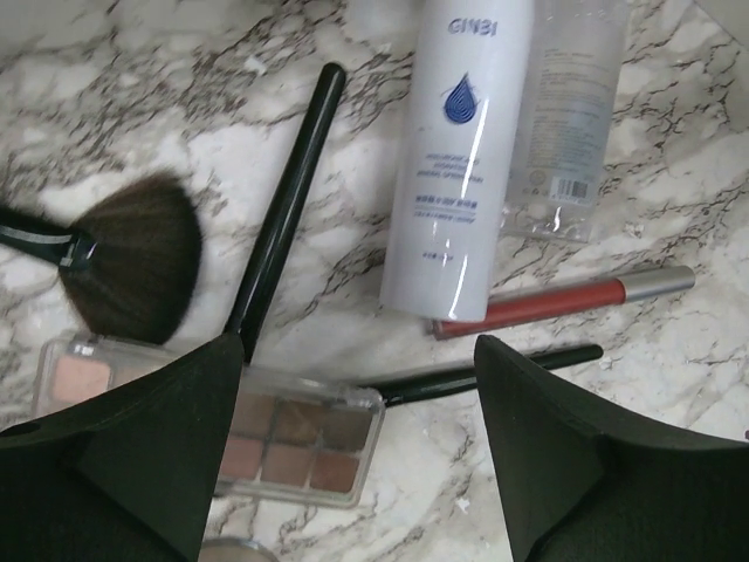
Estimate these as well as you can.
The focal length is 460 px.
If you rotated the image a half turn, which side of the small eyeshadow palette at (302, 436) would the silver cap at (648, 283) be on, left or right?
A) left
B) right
A
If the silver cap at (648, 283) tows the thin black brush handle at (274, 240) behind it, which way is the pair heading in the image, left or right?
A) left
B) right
B
